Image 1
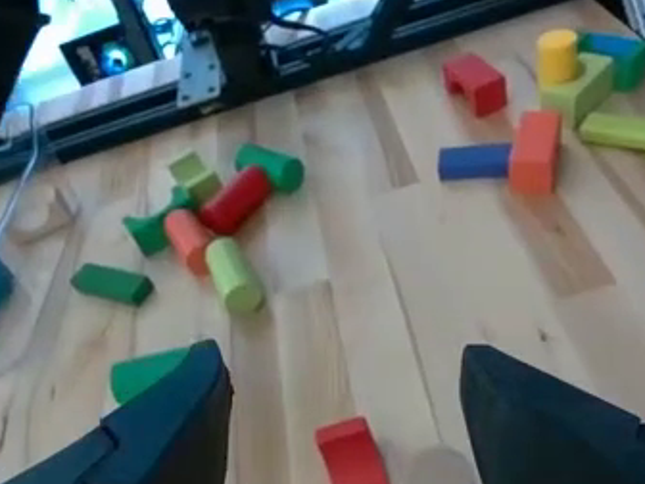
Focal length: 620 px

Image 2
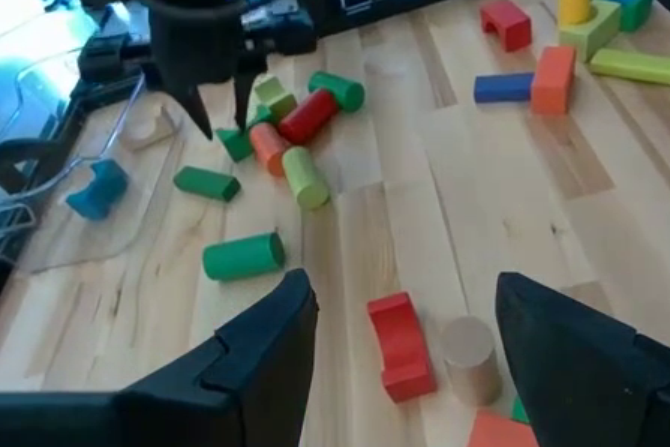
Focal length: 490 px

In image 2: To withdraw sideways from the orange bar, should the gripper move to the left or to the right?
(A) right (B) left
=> (B) left
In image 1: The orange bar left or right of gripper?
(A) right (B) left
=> (A) right
